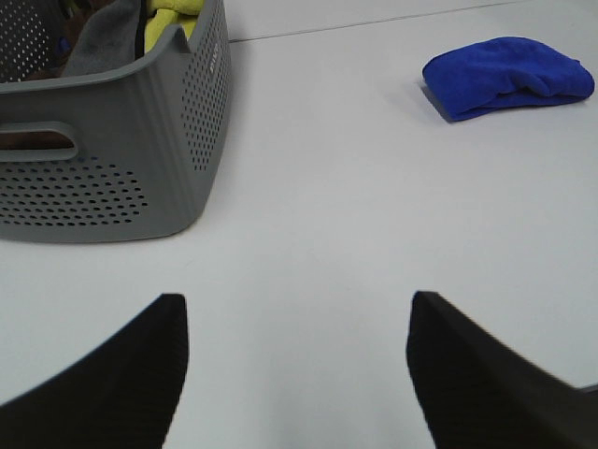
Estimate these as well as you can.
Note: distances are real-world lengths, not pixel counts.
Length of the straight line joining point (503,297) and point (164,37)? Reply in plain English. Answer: The segment joining point (503,297) and point (164,37) has a length of 34.6 cm.
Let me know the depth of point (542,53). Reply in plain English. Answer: In camera coordinates, point (542,53) has a depth of 56.2 cm.
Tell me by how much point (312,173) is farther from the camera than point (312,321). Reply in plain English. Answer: Point (312,173) sits deeper in the scene than point (312,321), by 11.7 cm.
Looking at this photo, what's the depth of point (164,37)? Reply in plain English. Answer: The camera sees point (164,37) at a depth of 34.0 cm.
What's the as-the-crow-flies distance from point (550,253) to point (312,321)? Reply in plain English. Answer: The direct distance between point (550,253) and point (312,321) works out to 23.0 cm.
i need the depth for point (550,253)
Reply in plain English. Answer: Relative to the camera, point (550,253) sits at a depth of 42.9 cm.
